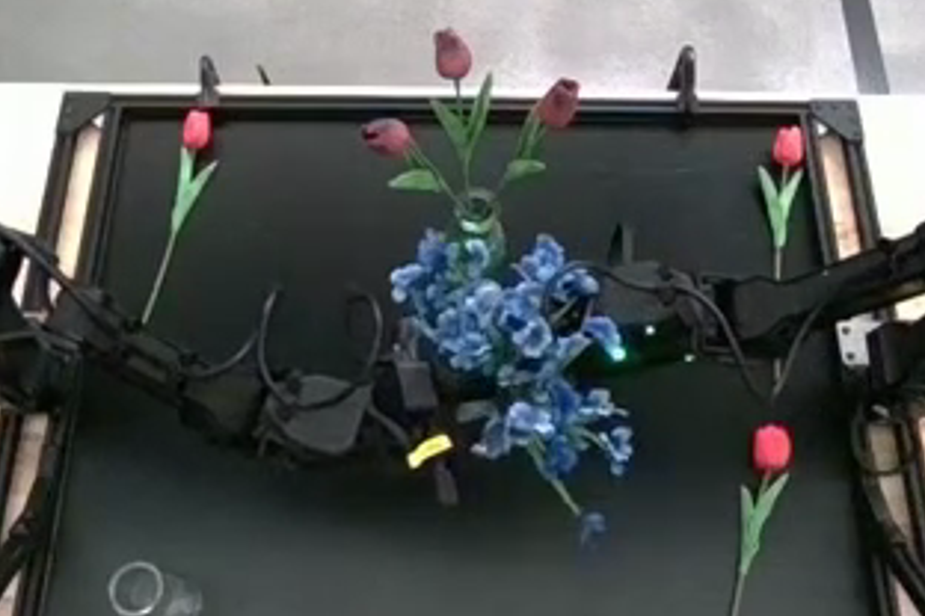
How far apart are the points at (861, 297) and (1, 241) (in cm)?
66.2
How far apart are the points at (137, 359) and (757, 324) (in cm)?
51.3
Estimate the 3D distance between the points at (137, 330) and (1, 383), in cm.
25.2
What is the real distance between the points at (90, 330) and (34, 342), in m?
0.04
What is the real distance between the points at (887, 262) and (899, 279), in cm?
1.9
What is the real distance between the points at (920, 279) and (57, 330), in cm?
63.9
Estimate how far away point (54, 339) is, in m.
0.68
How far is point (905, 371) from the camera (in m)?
0.89
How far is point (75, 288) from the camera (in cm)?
69.9
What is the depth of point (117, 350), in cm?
71.6
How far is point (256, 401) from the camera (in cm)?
81.9
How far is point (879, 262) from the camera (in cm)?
73.8
